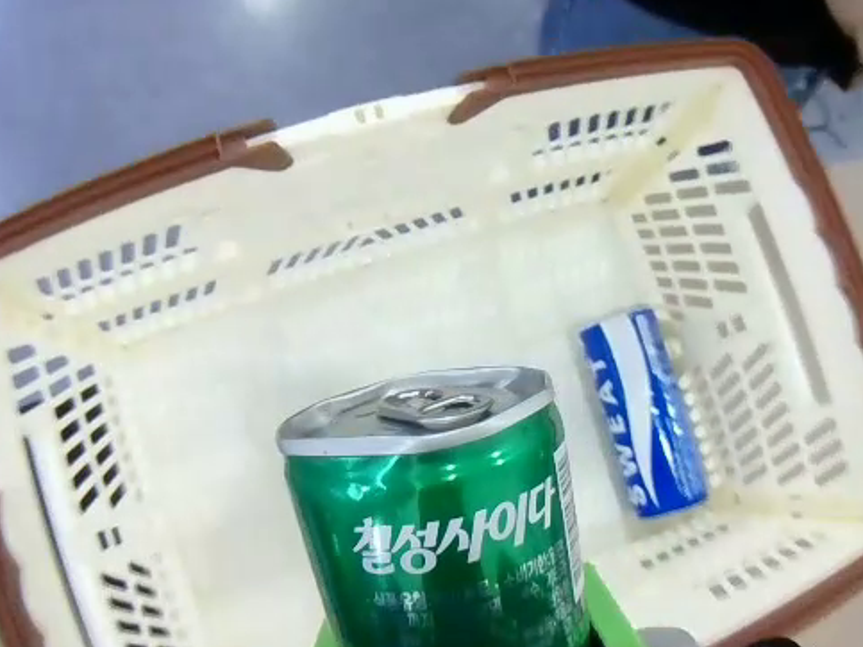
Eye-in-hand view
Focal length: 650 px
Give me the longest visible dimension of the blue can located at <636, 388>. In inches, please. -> 5.0
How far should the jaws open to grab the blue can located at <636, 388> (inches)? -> 2.0
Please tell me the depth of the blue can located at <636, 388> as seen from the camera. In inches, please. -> 15.2
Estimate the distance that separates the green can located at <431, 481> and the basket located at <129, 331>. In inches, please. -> 13.0
